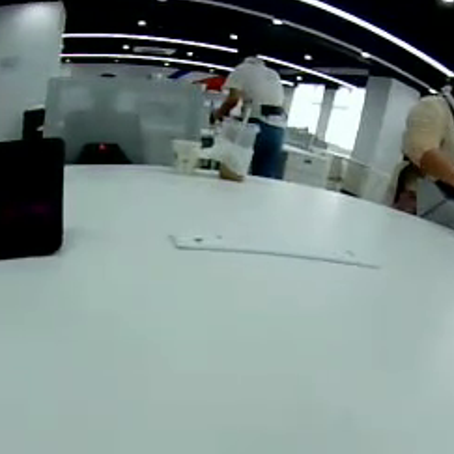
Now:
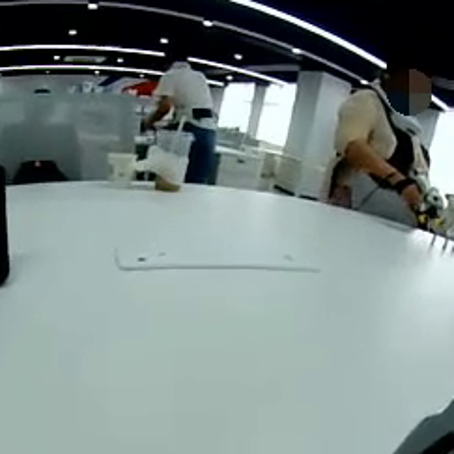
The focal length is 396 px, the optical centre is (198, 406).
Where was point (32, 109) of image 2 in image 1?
[99, 96]
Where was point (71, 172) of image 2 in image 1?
[135, 157]
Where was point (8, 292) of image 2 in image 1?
[61, 262]
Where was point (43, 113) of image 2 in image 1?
[110, 100]
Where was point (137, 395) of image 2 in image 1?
[181, 369]
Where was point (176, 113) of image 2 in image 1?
[244, 107]
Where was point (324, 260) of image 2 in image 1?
[386, 259]
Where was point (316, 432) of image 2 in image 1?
[367, 426]
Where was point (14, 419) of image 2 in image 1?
[49, 381]
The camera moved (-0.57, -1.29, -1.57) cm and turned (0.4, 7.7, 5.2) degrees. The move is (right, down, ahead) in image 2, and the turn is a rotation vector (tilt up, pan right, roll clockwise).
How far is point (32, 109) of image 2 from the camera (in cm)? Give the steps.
Match in image 1: (99, 96)
Lens distortion: too large to triangulate
Depth ~ 82.0 cm
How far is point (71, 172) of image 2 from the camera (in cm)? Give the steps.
Match in image 1: (135, 157)
Lens distortion: too large to triangulate
Depth ~ 95.8 cm
